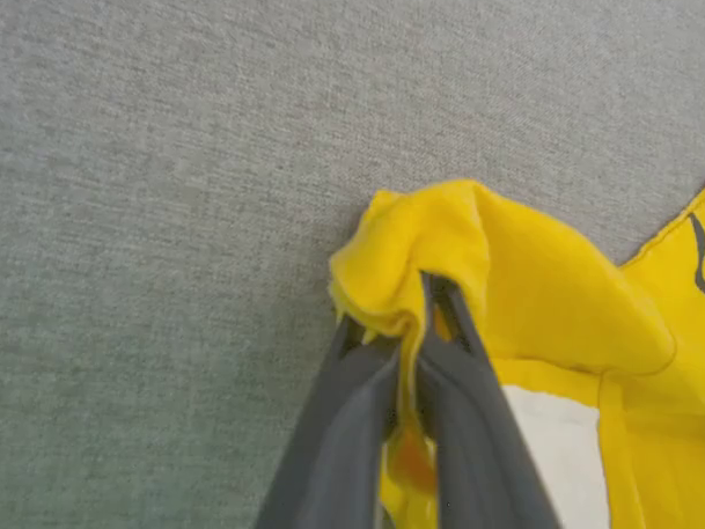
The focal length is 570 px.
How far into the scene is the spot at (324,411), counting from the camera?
7.4cm
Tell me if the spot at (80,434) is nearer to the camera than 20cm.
yes
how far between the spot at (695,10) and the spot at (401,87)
19.6cm
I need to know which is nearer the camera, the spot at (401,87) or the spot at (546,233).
the spot at (546,233)
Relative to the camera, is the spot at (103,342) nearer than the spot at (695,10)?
yes
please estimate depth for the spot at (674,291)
19.2cm
